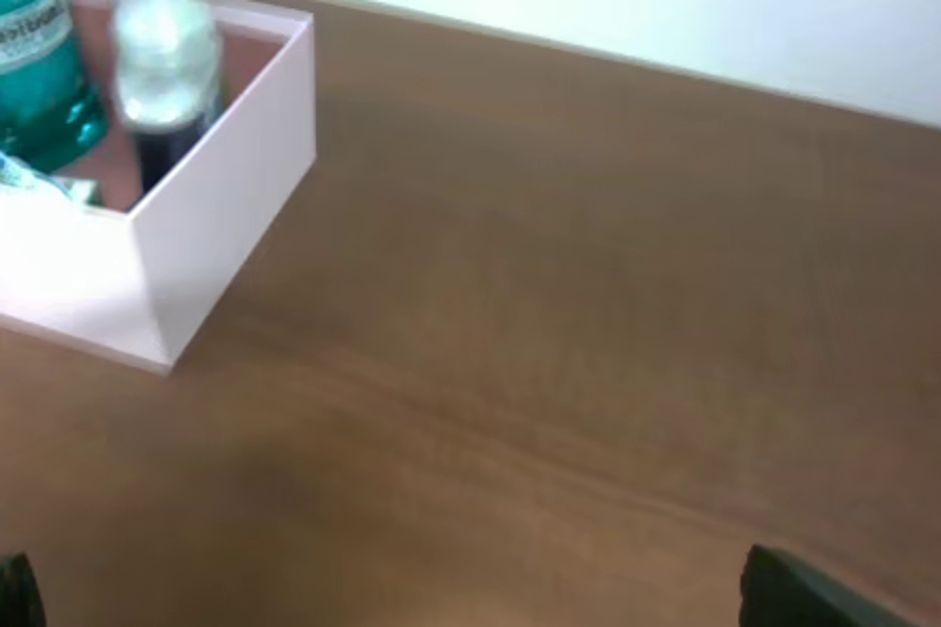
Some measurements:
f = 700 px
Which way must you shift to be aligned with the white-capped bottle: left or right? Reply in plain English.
The white-capped bottle lies to the gripper's left.
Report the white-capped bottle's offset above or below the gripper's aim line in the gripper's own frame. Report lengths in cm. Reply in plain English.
To line the gripper up with the white-capped bottle in its own frame, it must move 5.1 centimetres up.
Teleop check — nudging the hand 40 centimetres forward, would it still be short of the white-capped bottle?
no
